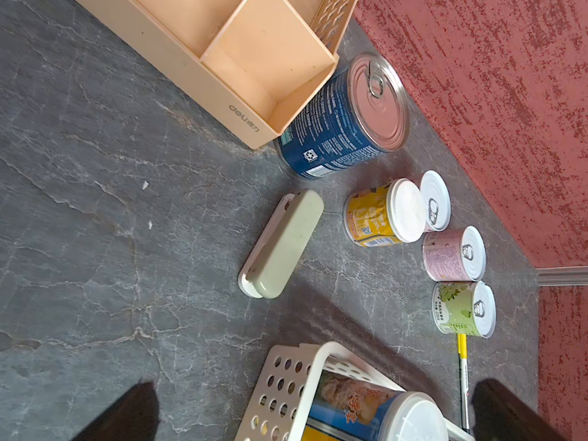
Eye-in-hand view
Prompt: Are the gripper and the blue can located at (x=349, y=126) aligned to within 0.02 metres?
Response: nope

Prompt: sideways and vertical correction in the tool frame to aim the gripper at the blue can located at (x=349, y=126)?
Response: 0.029 metres to the right, then 0.023 metres up

